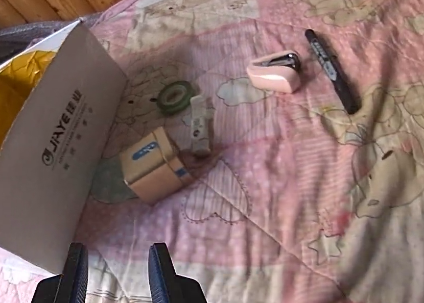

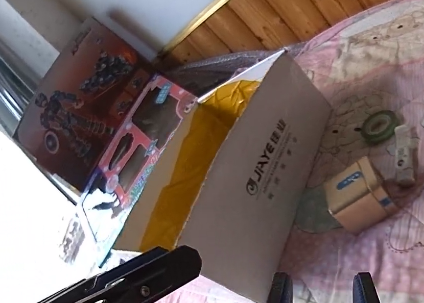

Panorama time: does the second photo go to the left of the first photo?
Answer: Yes
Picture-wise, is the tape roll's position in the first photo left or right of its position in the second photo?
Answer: Left
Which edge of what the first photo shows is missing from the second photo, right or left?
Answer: Right
